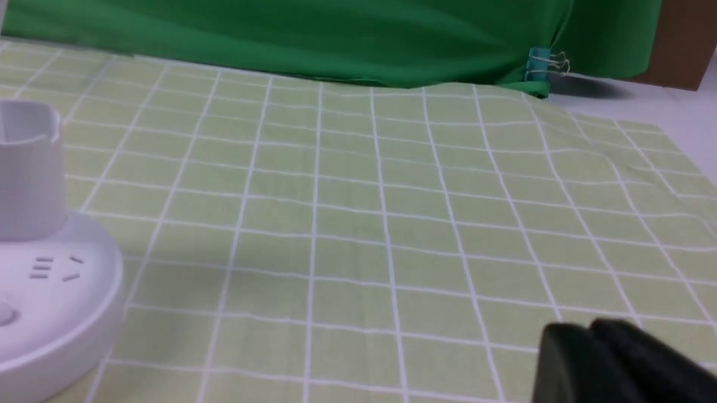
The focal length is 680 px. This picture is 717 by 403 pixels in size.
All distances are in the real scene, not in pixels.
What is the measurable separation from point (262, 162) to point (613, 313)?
249mm

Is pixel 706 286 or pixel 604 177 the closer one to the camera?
pixel 706 286

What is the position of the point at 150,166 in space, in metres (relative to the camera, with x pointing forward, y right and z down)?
(0.461, -0.142, -0.024)

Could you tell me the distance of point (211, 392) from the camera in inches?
11.98

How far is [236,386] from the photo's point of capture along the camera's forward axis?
309mm

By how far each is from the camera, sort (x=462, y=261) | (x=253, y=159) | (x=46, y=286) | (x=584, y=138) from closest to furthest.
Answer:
(x=46, y=286) < (x=462, y=261) < (x=253, y=159) < (x=584, y=138)

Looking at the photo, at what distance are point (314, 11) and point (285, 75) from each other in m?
0.063

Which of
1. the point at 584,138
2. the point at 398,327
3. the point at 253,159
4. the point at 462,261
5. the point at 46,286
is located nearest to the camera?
the point at 46,286

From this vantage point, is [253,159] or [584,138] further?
[584,138]

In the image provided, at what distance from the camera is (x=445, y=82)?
0.645 metres

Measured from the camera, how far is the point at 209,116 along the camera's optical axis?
0.536 metres

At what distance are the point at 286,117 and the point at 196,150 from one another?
0.300 feet

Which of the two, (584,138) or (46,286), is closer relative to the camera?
(46,286)

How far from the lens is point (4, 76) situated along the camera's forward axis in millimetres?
554

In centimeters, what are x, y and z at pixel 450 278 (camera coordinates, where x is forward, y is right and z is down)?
(39.9, 5.4, 4.5)

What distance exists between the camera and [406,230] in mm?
435

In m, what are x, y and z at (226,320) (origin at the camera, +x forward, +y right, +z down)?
(0.345, -0.067, 0.061)

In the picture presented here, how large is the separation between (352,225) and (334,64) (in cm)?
24.3

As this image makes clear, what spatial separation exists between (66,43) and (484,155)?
0.396 metres

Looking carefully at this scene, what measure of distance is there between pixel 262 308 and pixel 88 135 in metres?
0.220

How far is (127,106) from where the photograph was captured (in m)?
0.532

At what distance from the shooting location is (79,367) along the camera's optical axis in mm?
292

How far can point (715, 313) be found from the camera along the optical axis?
0.402 metres
